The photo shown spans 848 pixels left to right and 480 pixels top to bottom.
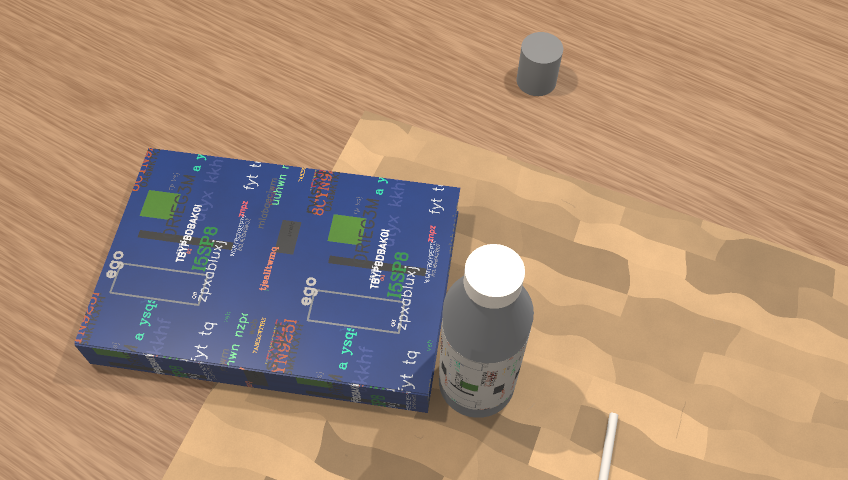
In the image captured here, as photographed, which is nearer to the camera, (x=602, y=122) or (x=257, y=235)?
(x=257, y=235)

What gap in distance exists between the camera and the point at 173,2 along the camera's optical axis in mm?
735

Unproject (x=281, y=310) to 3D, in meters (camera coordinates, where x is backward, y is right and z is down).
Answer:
(-0.555, -0.090, 0.045)

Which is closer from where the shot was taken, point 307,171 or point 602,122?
point 307,171

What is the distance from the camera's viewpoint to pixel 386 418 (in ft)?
1.813

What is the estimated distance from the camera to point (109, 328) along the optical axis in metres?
0.548

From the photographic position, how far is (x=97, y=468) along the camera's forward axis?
21.14 inches

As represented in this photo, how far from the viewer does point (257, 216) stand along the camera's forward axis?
59.0 cm

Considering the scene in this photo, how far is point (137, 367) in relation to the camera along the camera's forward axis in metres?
0.562

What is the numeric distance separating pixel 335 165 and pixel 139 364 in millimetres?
201

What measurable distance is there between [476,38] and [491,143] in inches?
4.21

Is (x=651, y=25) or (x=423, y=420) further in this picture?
(x=651, y=25)

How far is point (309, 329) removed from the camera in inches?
21.60

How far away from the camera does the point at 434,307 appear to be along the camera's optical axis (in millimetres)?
557

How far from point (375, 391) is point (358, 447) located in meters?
0.039

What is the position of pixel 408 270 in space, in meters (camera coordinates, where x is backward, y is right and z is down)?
(-0.570, -0.010, 0.020)

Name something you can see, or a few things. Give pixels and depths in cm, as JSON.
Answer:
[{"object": "book", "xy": [276, 279], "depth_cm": 56.6}, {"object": "cylinder", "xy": [539, 63], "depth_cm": 65.5}]

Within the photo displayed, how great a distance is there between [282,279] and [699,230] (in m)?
0.296
